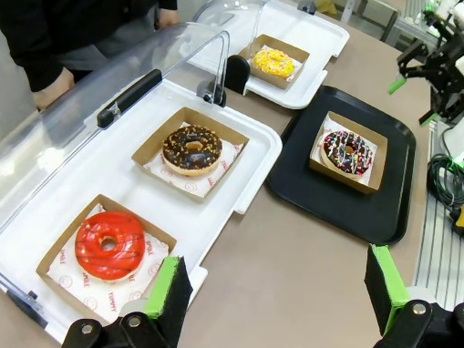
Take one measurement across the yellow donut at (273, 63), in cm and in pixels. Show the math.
True span ≈ 8.8 cm
Opposite edges: (254, 56), (293, 68)
Span in pixels = √((293 - 254)² + (68 - 56)²) = 41 px
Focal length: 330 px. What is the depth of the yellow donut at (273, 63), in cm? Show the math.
Depth = focal length · true span / span in pixels = 330 · 8.8 / 41 = 70.8 cm
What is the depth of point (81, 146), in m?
0.273
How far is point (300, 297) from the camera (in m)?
0.421
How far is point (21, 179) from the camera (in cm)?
24.2
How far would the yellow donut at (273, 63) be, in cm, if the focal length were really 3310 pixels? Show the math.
Depth = focal length · true span / span in pixels = 3310 · 8.8 / 41 = 710.4 cm
